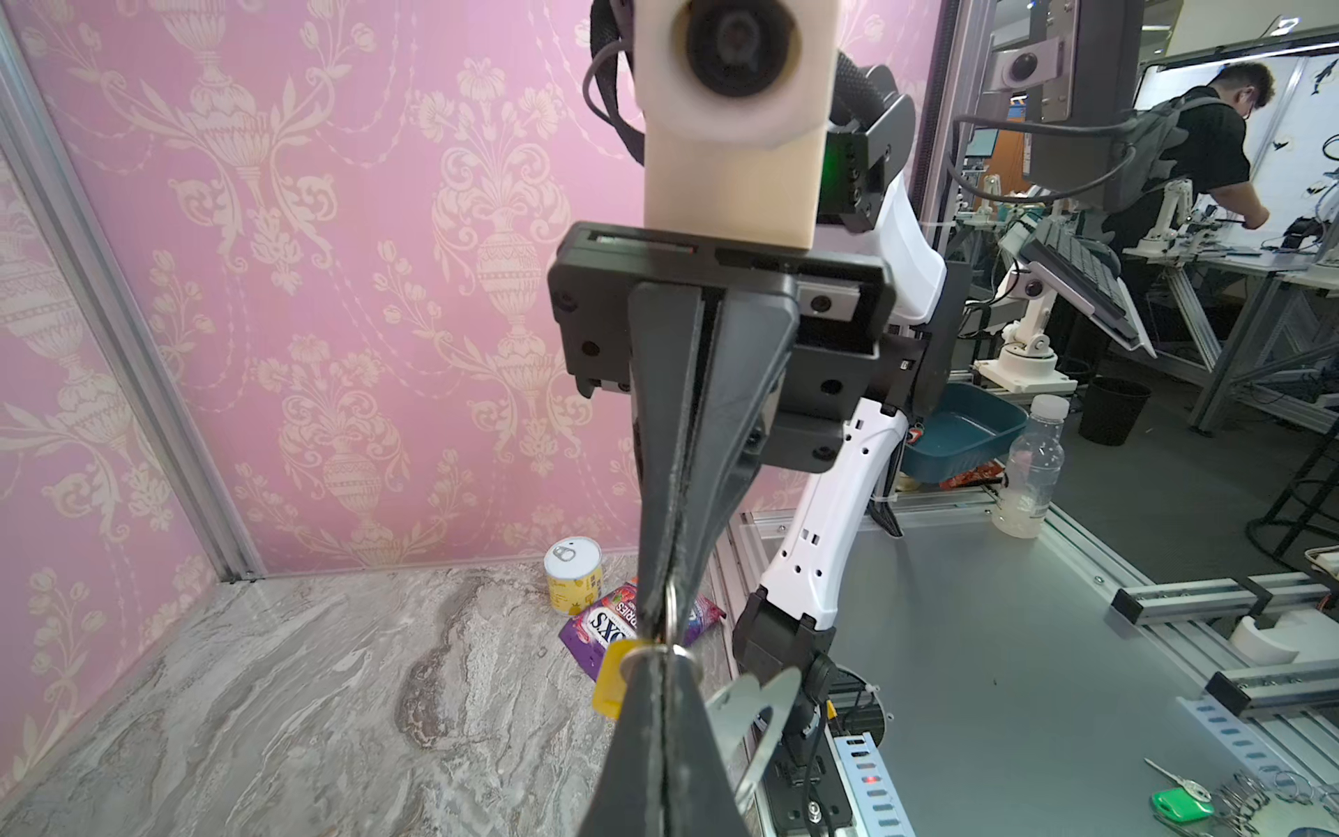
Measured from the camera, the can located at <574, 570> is 0.601 m away.
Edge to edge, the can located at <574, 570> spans 0.068 m.
